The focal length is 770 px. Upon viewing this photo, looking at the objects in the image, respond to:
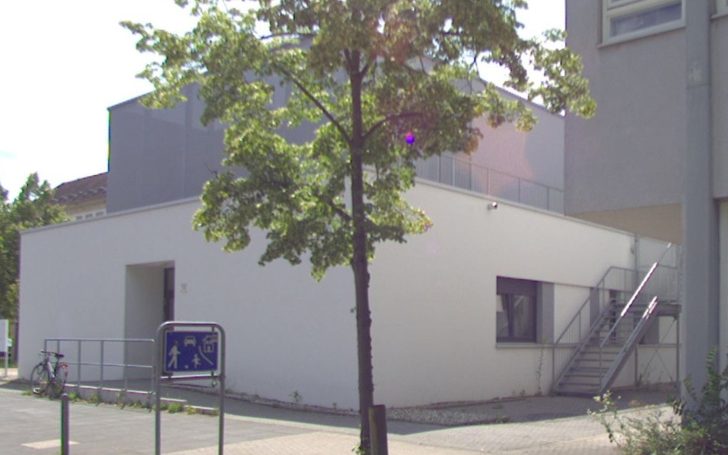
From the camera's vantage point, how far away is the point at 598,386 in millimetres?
17458

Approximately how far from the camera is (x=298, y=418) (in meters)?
13.1

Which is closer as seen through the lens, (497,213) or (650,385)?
(497,213)

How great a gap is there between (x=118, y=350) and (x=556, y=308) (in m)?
11.1

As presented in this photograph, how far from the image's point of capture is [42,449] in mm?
10266

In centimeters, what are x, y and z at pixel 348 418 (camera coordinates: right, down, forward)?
(-26, 321, 1319)

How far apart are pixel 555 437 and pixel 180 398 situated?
27.1 feet

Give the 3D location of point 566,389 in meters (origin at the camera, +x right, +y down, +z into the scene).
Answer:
(5.09, 3.92, 18.63)

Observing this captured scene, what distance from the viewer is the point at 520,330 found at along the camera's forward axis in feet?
64.9

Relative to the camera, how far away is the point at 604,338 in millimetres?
20474

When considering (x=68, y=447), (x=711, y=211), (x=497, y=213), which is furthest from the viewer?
(x=497, y=213)

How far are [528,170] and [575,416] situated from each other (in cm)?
948

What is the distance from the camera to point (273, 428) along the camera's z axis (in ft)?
38.9

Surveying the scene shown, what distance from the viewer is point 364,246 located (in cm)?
672

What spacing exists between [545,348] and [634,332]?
2548mm

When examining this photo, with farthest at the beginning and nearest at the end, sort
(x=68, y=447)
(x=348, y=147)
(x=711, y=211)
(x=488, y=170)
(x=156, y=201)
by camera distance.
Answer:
(x=156, y=201) → (x=488, y=170) → (x=68, y=447) → (x=711, y=211) → (x=348, y=147)

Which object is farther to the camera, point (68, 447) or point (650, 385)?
point (650, 385)

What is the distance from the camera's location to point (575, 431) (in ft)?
38.0

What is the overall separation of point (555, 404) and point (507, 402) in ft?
3.80

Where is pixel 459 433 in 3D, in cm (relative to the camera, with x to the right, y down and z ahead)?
(143, 296, 1115)

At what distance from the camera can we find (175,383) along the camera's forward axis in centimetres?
1799

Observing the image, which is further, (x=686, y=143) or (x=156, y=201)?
(x=156, y=201)

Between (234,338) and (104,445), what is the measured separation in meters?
6.19
